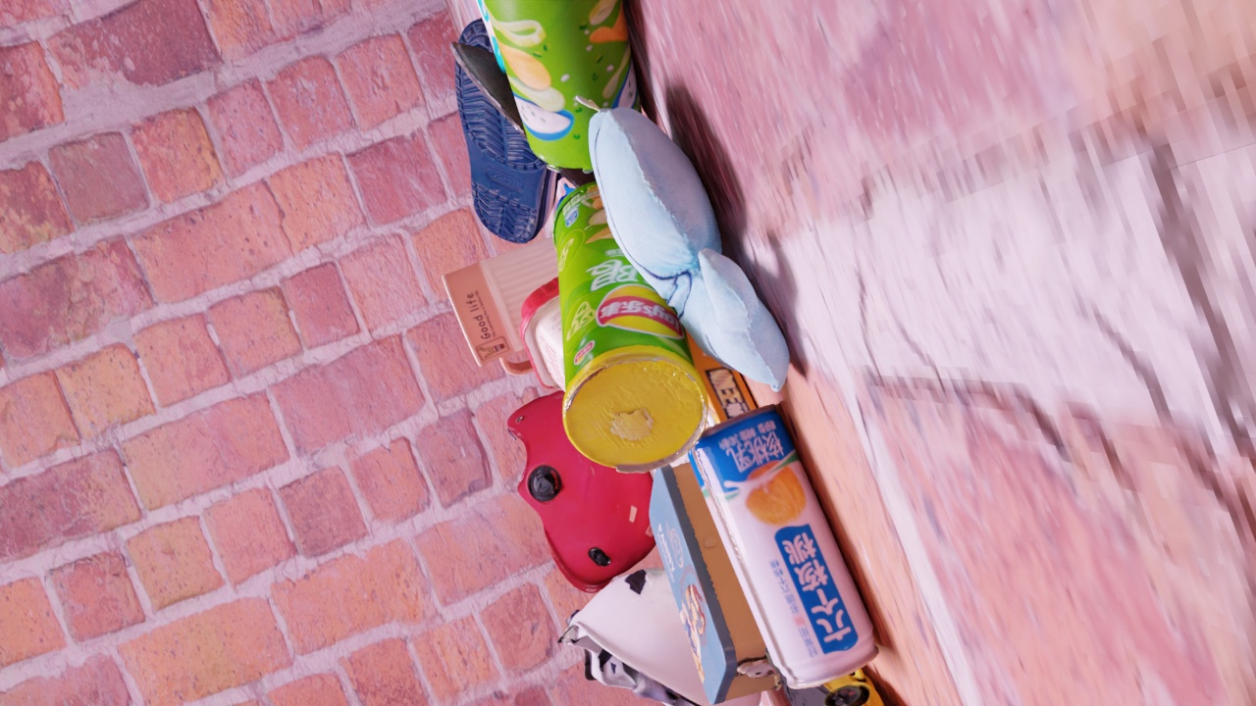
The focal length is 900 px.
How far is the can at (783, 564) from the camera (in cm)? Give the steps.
Edge pixels: (729, 420), (837, 679)
Physical span across the view ~ 14.3 cm
Span in pixels = sqrt((837 - 729)**2 + (679 - 420)**2) = 281 px
Depth = focal length * physical span / span in pixels = 900 * 14.3 / 281 = 45.8 cm
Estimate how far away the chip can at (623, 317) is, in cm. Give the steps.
Edge pixels: (564, 196), (658, 468)
Physical span across the view ~ 16.7 cm
Span in pixels = sqrt((658 - 564)**2 + (468 - 196)**2) = 288 px
Depth = focal length * physical span / span in pixels = 900 * 16.7 / 288 = 52.2 cm
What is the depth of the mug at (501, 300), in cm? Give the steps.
Edge pixels: (451, 304), (557, 265)
Physical span across the view ~ 9.7 cm
Span in pixels = sqrt((557 - 451)**2 + (304 - 265)**2) = 113 px
Depth = focal length * physical span / span in pixels = 900 * 9.7 / 113 = 77.3 cm
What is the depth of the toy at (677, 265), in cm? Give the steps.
Edge pixels: (625, 107), (774, 390)
Physical span across the view ~ 15.4 cm
Span in pixels = sqrt((774 - 625)**2 + (390 - 107)**2) = 320 px
Depth = focal length * physical span / span in pixels = 900 * 15.4 / 320 = 43.3 cm
